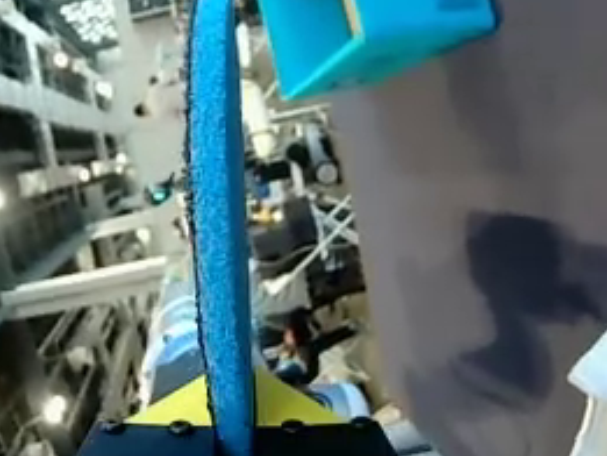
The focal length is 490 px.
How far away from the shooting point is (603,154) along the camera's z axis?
12.93 inches

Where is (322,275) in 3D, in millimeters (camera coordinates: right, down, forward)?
(128, 322, 3307)

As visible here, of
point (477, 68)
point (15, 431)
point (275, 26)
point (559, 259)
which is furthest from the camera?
point (15, 431)

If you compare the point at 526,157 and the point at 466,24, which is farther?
the point at 526,157

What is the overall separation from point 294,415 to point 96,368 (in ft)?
25.452

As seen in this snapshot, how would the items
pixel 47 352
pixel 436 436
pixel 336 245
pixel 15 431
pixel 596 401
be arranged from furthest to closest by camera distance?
1. pixel 47 352
2. pixel 15 431
3. pixel 336 245
4. pixel 436 436
5. pixel 596 401

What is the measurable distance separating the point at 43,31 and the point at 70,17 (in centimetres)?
49.7

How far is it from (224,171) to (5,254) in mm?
7136

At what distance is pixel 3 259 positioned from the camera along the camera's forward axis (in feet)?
19.085

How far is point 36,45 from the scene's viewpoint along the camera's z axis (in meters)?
6.355

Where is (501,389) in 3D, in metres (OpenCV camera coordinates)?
(0.254, 0.205, 0.564)

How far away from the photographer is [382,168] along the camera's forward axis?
0.805 m

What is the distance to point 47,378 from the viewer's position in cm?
618.4

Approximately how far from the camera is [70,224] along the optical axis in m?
7.078

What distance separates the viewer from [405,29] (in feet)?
1.260

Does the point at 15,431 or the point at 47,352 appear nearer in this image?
the point at 15,431

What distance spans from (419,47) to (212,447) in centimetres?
45.5

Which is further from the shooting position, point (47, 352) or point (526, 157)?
point (47, 352)

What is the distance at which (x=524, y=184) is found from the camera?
0.444 metres

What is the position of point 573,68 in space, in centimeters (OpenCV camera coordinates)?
(21.9, -12.0, 33.3)

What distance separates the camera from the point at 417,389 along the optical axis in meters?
0.884

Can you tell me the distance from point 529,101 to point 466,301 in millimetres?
304

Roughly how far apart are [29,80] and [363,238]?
729.0cm
